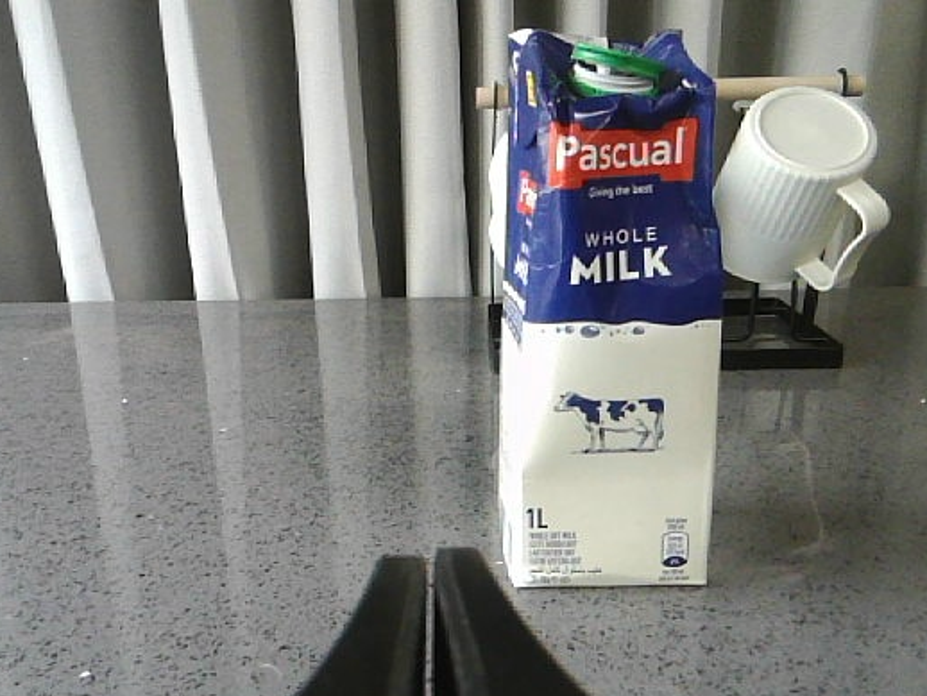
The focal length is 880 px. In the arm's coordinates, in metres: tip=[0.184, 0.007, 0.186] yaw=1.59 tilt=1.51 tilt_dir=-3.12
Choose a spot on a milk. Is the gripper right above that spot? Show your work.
Milk: pixel (611, 322)
Going straight down, the gripper lands: below the image
Error right in the image ≈ 0.059 m
Error up in the image ≈ 0.183 m
Image right, in the arm's axes = (cos(yaw), sin(yaw)) = (cos(1.59), sin(1.59)) = (-0.019, 1.000)
Image up, in the arm's axes = (-sin(yaw), cos(yaw)) = (-1.000, -0.019)
Move = error right × image right + error up × image up = 0.059 × (-0.019, 1.000) + 0.183 × (-1.000, -0.019) = (-0.184, 0.056) m
New position = tip + move = (0.184, 0.007) + (-0.184, 0.056) = (0.000, 0.063) m
Distance to move = √((-0.184)² + 0.056²) = 0.192 m
Lined up (within 0.02 m)? 0.192 ≥ 0.02, so no
